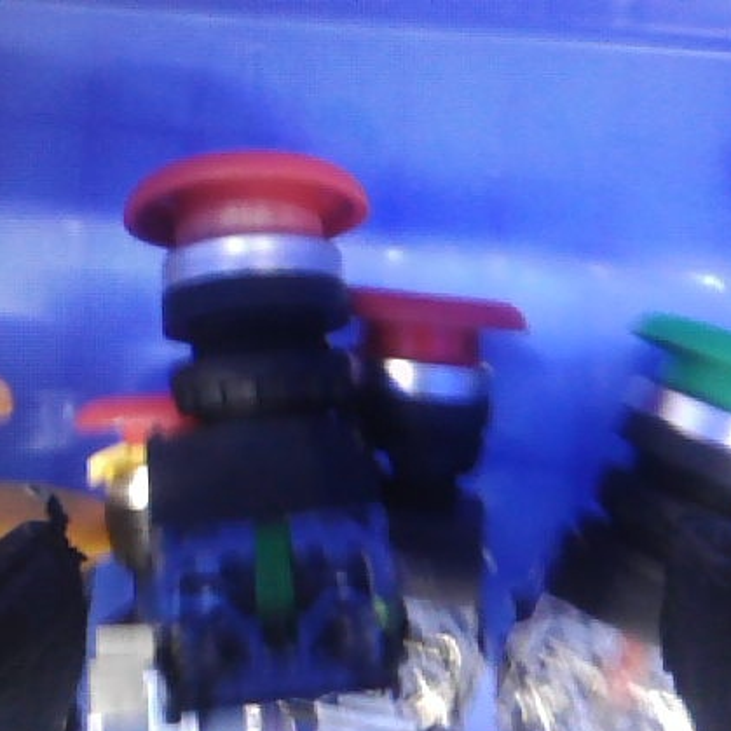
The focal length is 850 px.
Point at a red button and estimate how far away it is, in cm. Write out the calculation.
Pixel: (208, 196)
Endpoints: (128, 204), (363, 188)
Apparent size = √((363 − 128)² + (204 − 188)²) = 236 px
Actual size ≈ 3.6 cm
Distance from the camera = focal length × actual size ÷ apparent size = 850 × 3.6 ÷ 236 = 13.0 cm
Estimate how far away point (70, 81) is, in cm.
17.5
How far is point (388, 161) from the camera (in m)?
0.171
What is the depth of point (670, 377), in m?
0.148
